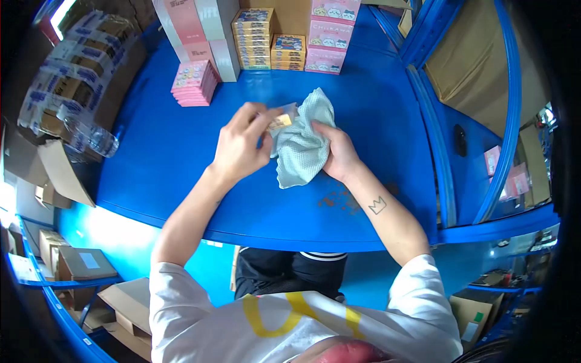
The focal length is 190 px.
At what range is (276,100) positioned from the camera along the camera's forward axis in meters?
0.426

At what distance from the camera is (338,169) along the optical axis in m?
0.317

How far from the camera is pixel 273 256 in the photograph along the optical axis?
48.4cm

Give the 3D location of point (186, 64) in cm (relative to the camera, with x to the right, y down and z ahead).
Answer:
(-21.3, -23.9, 33.0)

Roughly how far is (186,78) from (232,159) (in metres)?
0.241

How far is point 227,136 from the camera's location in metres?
0.254

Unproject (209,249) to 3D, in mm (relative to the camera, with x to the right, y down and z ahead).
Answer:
(-523, 575, 1206)

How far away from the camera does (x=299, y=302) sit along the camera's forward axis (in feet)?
1.056

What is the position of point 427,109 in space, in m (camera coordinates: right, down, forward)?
(0.441, -0.185, 0.408)

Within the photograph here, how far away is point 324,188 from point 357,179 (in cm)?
6.6

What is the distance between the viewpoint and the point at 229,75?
0.393m

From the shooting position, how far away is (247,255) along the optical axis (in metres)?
0.477

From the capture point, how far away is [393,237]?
0.886ft

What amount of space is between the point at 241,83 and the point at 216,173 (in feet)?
0.896

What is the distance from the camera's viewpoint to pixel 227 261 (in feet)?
3.533

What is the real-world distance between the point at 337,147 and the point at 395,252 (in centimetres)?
22.5

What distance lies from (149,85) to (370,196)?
2.033ft
